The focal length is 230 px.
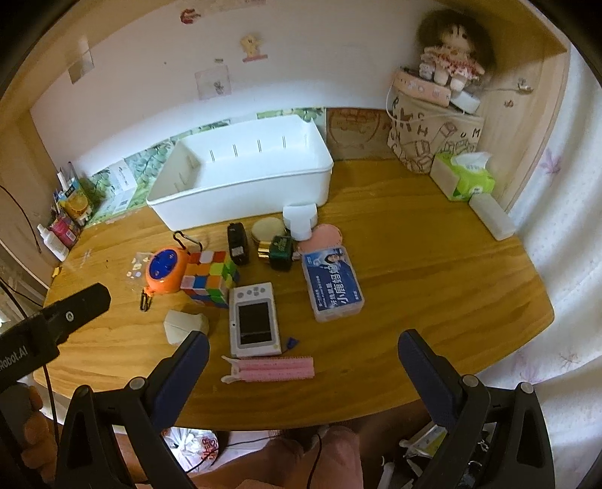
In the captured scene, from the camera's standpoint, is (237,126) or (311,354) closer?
(311,354)

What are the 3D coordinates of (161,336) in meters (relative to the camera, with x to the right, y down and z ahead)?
(-0.219, 0.108, 0.295)

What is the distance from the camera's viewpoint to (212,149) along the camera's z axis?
47.8 centimetres

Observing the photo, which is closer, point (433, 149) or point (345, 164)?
point (433, 149)

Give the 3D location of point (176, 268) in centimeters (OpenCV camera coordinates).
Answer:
(-19.0, 0.5, 30.7)

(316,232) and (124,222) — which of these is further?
(124,222)

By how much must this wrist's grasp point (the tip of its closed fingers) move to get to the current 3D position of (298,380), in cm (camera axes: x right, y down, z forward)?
(-0.9, 10.8, 13.9)

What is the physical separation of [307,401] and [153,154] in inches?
24.37

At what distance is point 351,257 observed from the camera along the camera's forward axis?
360 mm

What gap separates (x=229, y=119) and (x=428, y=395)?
561mm

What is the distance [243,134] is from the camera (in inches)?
18.23

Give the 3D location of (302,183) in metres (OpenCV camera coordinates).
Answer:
(-0.003, -0.124, 0.336)

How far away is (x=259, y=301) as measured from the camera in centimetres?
29.8

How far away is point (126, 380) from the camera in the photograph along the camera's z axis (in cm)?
25.3

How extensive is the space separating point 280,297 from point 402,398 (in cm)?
22.1

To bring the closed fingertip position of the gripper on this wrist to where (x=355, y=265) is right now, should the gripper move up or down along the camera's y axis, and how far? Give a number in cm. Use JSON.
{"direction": "up", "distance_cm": 3.7}

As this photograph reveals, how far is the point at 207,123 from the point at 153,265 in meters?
0.340

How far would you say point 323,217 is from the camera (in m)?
0.403

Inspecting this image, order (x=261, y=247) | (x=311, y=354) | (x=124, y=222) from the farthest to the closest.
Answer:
(x=124, y=222) > (x=261, y=247) > (x=311, y=354)

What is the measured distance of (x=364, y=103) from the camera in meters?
0.430

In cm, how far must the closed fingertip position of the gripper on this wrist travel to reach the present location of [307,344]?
17.6

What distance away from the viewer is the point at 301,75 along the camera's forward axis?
363mm

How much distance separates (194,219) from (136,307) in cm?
18.7

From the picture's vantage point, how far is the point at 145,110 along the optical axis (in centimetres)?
34.0

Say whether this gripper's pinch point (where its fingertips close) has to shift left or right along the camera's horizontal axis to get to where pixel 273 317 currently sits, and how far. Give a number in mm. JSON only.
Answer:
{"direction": "left", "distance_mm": 41}

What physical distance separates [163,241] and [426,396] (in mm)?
460

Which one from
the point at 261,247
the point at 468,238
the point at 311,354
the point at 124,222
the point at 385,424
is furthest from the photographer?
the point at 385,424
